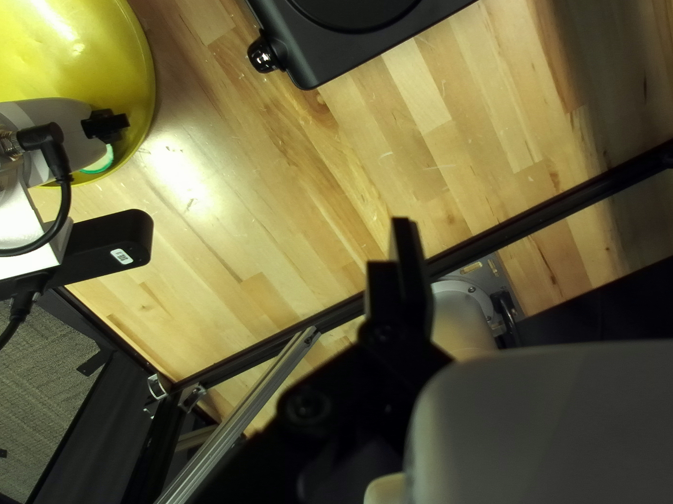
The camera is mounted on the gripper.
**Check if point column 311, row 422 is closer to camera than point column 650, row 197. Return JSON.**
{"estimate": true}

**closer to camera: point column 55, row 198 or point column 329, row 54? Return JSON.**
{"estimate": "point column 329, row 54"}

**the depth at point column 656, row 344 (centimeters)? Return JSON.**
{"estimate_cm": 7.7}

**Estimate depth: point column 573, row 95. I need it in centimeters. Return JSON.**
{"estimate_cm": 51.0}

**Not the pixel distance, the real one: how far is point column 329, row 54 from point column 656, row 344 (centimeters)? Return JSON.**
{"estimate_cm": 39.7}

**What is the Euclidean distance between point column 55, row 198 and point column 650, row 197 (centimeters)? Return JSON.**
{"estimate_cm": 68.5}

**Give the 3D distance separating point column 573, row 95 and point column 242, row 407. I need it in centimeters. Return JSON.**
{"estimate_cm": 51.0}

